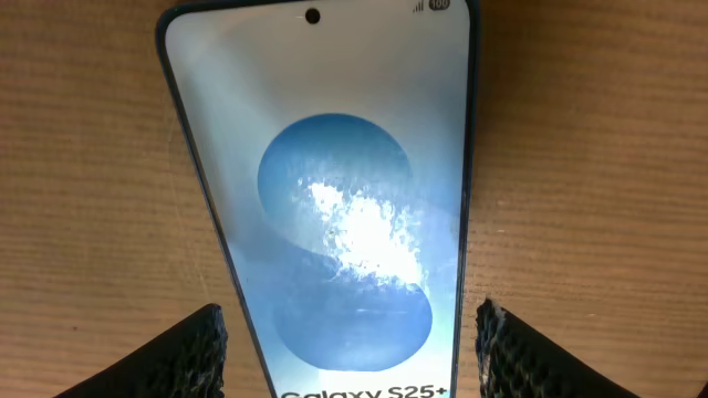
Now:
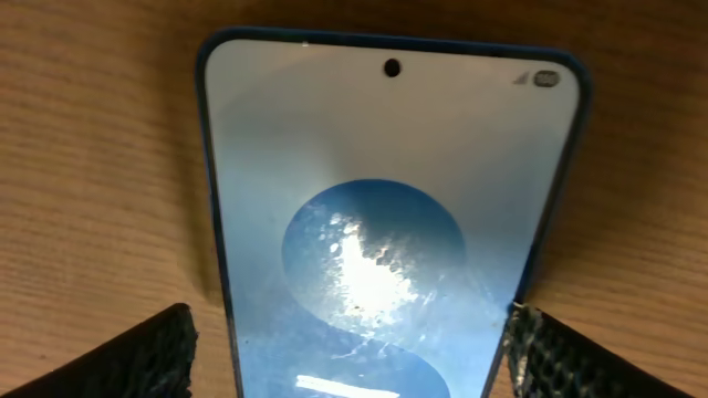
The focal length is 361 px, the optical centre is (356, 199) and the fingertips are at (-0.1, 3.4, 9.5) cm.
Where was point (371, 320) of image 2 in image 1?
[346, 242]
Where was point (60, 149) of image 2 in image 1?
[57, 138]
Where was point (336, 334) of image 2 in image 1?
[320, 260]
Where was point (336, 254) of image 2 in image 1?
[304, 187]
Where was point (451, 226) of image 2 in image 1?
[392, 143]
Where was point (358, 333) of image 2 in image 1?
[338, 256]
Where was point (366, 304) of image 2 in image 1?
[338, 228]
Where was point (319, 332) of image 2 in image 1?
[305, 261]
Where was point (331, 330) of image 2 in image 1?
[314, 257]
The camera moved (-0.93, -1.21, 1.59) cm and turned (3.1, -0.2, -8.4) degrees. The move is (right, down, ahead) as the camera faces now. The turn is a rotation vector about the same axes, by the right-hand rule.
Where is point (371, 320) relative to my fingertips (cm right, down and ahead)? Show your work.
Match in image 1: (346, 242)
Lens distortion: small
Without the rotation = (346, 242) rotated by (-3.1, 0.2, 8.4) degrees = (340, 260)
Shift in y = 260 - 320 = -60 px
Pixels from centre = 260 - 199 = 61 px
Depth = (focal length * move down - pixels from centre * move ahead) / shift = (361 * (-1.21) - 61 * 1.59) / (-60) = (-436.81 - 96.99) / (-60) = -533.8 / (-60) = 8.9 cm
Right of the camera = (x - centre x) * depth / focal length = (371 - 356) * 8.9 / 361 = 0.4 cm
Down from the camera = (y - centre y) * depth / focal length = (320 - 199) * 8.9 / 361 = 3.0 cm
Offset = (right, down, depth) - fingertips = (0.4, 3.0, 8.9) - (-0.1, 3.4, 9.5) = (0.5, -0.4, -0.6) cm
Between the fingers? yes
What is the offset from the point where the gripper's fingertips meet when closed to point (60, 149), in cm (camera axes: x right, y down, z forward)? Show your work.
Match in image 1: (57, 138)
Lens distortion: small
Without the rotation = (57, 138) rotated by (-3.1, 0.2, 8.4) degrees = (73, 116)
Shift in y = 116 - 149 = -33 px
Pixels from centre = 116 - 199 = -83 px
Depth = (focal length * move down - pixels from centre * move ahead) / shift = (361 * (-1.21) - (-83) * 1.59) / (-33) = (-436.81 - (-131.97)) / (-33) = -304.84 / (-33) = 9.2 cm
Right of the camera = (x - centre x) * depth / focal length = (60 - 356) * 9.2 / 361 = -7.5 cm
Down from the camera = (y - centre y) * depth / focal length = (149 - 199) * 9.2 / 361 = -1.3 cm
Offset = (right, down, depth) - fingertips = (-7.5, -1.3, 9.2) - (-0.1, 3.4, 9.5) = (-7.4, -4.7, -0.3) cm
Between the fingers? no
